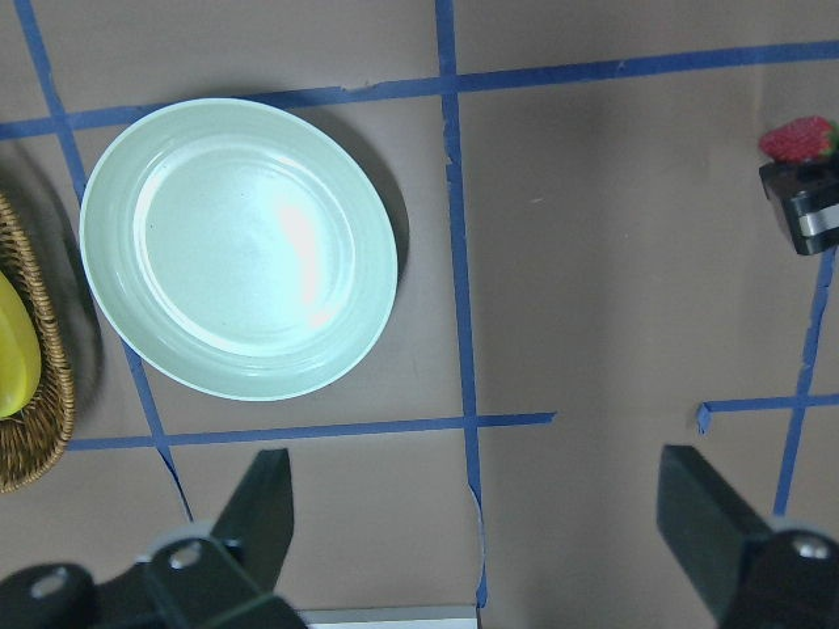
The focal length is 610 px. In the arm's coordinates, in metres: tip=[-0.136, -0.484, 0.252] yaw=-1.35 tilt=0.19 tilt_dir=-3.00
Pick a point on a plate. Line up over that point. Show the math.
Plate: at (235, 248)
Going straight down, the gripper lands at: (461, 220)
Error right in the picture ~ -0.145 m
Error up in the picture ~ -0.014 m
Picture right, in the arm's axes = (cos(yaw), sin(yaw)) = (cos(-1.35), sin(-1.35)) = (0.219, -0.976)
Picture up, in the arm's axes = (-sin(yaw), cos(yaw)) = (0.976, 0.219)
Move = error right * picture right + error up * picture up = -0.145 * (0.219, -0.976) + (-0.014) * (0.976, 0.219) = (-0.045, 0.138) m
Target = tip + move = (-0.136, -0.484) + (-0.045, 0.138) = (-0.181, -0.346) m
Distance to move = sqrt((-0.045)**2 + 0.138**2) = 0.145 m
Lined up to begin with (within 0.02 m)? 0.145 >= 0.02, so no
